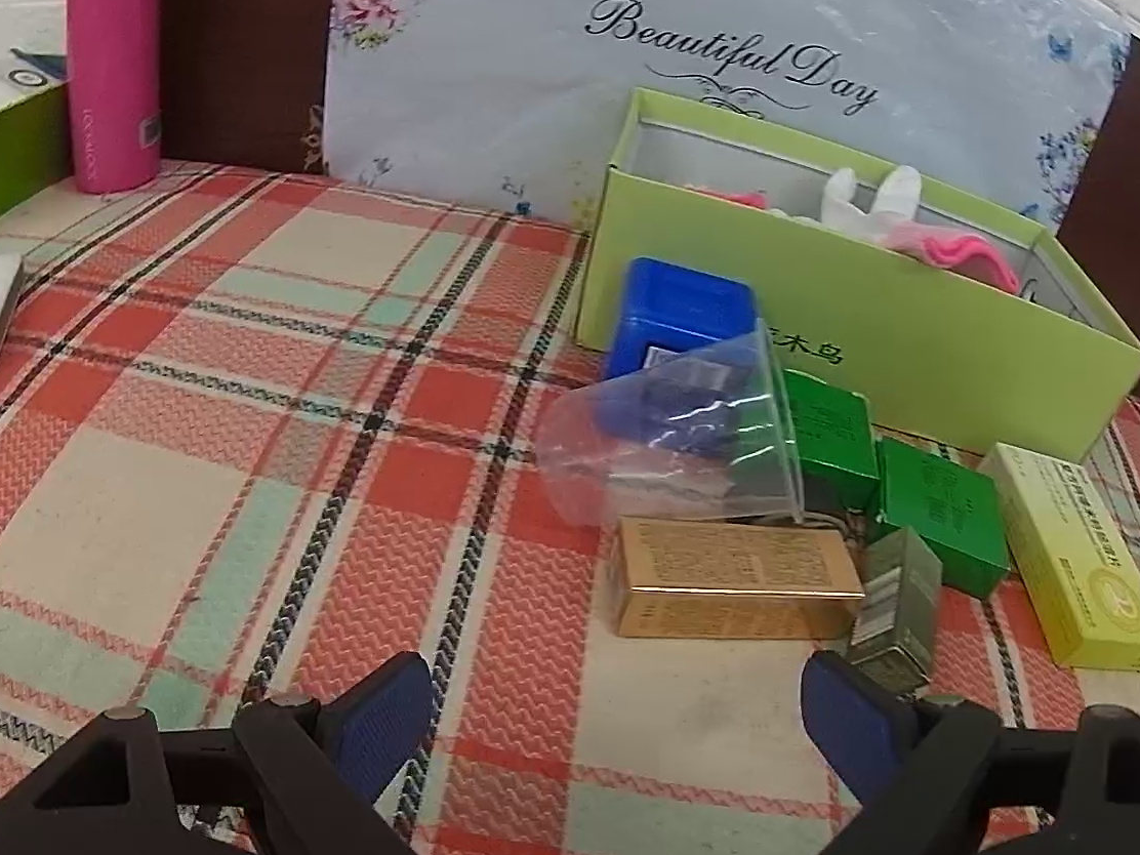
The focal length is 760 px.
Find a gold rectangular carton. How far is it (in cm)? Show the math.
Location: (733, 593)
Edges: (734, 639), (737, 524)
Apparent size = √((737 - 734)² + (639 - 524)²) = 115 px
Real size ≈ 3.8 cm
Distance from the camera = focal length · real size / apparent size = 760 · 3.8 / 115 = 25.1 cm
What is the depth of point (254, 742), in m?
0.083
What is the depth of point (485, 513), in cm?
26.5
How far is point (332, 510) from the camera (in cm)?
25.0
